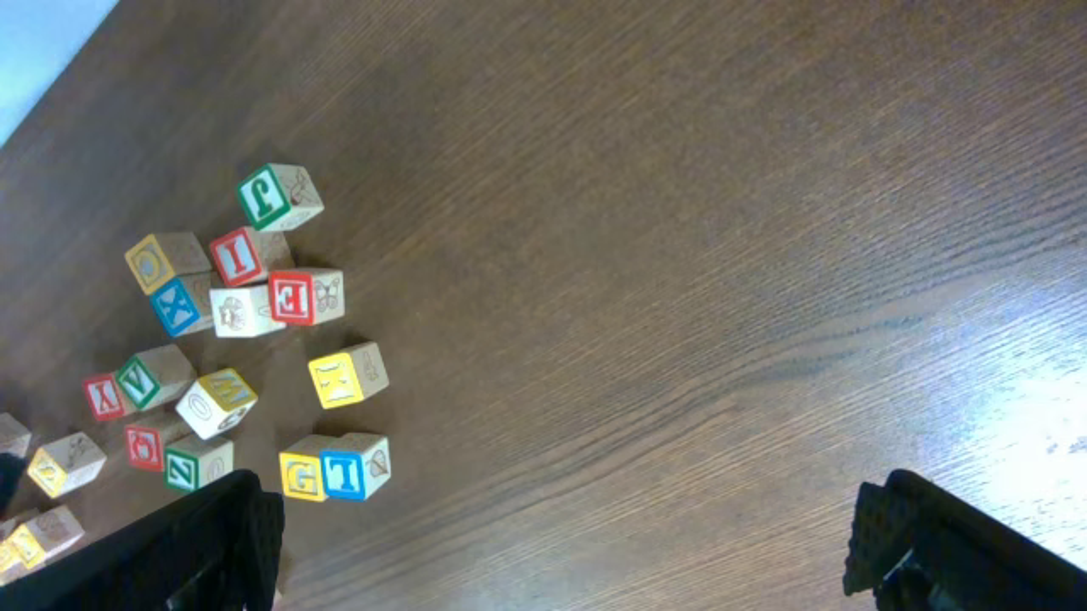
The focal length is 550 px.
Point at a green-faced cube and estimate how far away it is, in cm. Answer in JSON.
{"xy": [277, 194], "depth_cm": 31.5}
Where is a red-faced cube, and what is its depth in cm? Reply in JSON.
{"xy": [308, 287], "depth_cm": 32.1}
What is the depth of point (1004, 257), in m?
0.253
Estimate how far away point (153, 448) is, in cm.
37.8
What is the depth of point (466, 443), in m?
0.345
